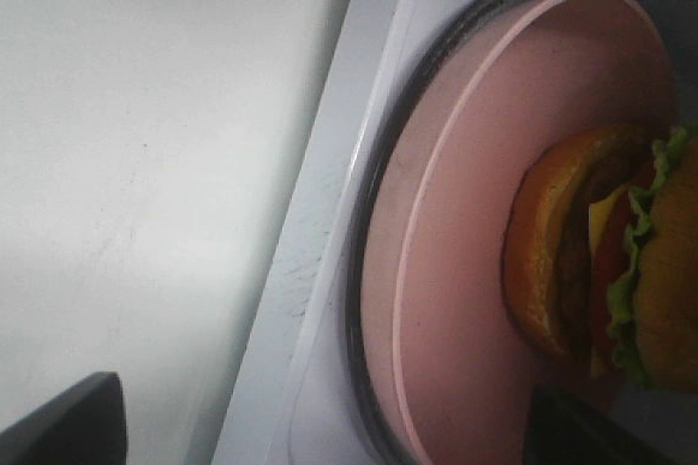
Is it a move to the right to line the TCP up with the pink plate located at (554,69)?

Yes

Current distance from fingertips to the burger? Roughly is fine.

That's about 14 cm.

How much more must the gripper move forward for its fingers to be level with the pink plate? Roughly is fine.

It's 15 cm.

